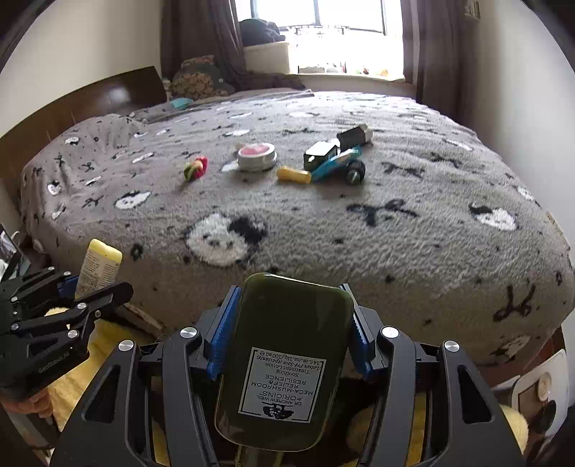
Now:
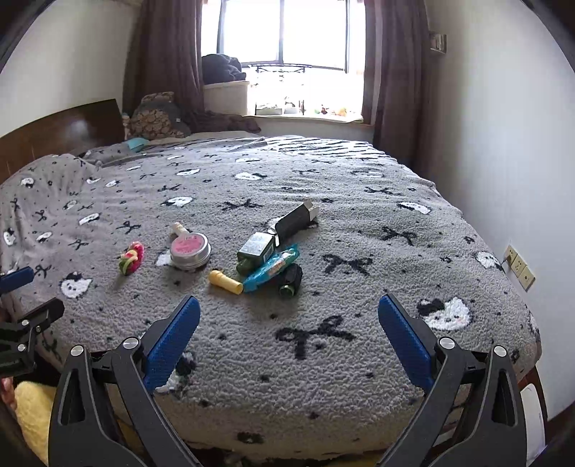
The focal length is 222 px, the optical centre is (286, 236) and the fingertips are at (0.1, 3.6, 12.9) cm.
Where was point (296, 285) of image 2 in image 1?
[362, 173]
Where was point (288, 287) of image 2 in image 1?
[354, 173]
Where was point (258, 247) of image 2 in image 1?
[322, 150]
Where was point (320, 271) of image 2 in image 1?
[380, 171]
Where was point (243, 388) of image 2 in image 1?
[317, 250]
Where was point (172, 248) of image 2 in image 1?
[239, 154]
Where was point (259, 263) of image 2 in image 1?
[325, 161]
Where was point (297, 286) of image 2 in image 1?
[362, 174]
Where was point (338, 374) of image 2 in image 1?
[409, 241]
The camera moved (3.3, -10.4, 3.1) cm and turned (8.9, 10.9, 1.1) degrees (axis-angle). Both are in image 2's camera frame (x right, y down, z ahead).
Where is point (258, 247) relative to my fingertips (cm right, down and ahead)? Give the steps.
Match in image 1: (322, 150)
Lens distortion: too large to triangulate
Depth by eye ≈ 33.2 cm
Right of the camera = (x - centre x) · depth / focal length = (258 - 286) · 33.2 / 222 = -4.2 cm
Down from the camera = (y - centre y) · depth / focal length = (247 - 236) · 33.2 / 222 = 1.6 cm
From the fingertips = (right, down, depth) - fingertips = (-4.2, 1.6, 33.2) - (0.1, 3.6, 12.9) = (-4.3, -2.0, 20.3) cm
Would closing now pinch that exact spot? no
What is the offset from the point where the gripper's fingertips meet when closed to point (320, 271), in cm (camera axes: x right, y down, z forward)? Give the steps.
Match in image 1: (380, 171)
Lens distortion: too large to triangulate
Depth by eye ≈ 32.4 cm
Right of the camera = (x - centre x) · depth / focal length = (320 - 286) · 32.4 / 222 = 5.0 cm
Down from the camera = (y - centre y) · depth / focal length = (271 - 236) · 32.4 / 222 = 5.1 cm
From the fingertips = (right, down, depth) - fingertips = (5.0, 5.1, 32.4) - (0.1, 3.6, 12.9) = (4.9, 1.5, 19.5) cm
Would closing now pinch that exact spot? no
